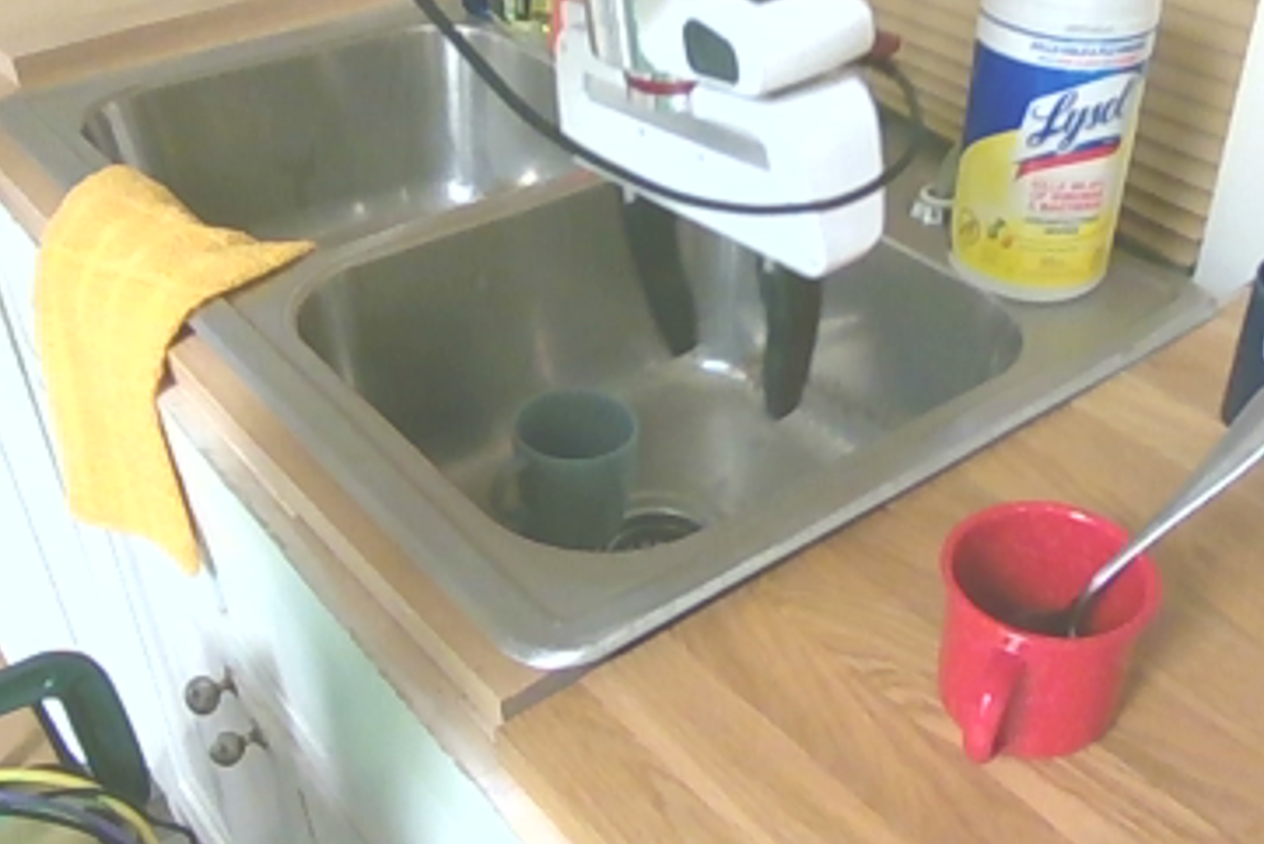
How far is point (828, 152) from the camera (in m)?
0.536
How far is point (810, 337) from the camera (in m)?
0.633
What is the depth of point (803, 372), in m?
0.644
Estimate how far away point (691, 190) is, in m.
0.615
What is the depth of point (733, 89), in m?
0.541
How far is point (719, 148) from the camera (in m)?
0.583
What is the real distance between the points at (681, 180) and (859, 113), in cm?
10.5
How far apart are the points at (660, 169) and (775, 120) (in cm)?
11.0
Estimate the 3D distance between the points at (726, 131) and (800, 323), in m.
0.096
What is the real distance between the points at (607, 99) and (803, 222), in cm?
14.3
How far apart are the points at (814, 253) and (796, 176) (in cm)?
3.5
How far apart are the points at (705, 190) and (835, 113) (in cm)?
8.8
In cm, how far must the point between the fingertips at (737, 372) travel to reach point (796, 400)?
4.8
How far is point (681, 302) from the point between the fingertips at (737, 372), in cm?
4.8
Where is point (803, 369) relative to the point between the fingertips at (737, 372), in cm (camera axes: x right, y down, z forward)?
2.9, 0.0, -4.7
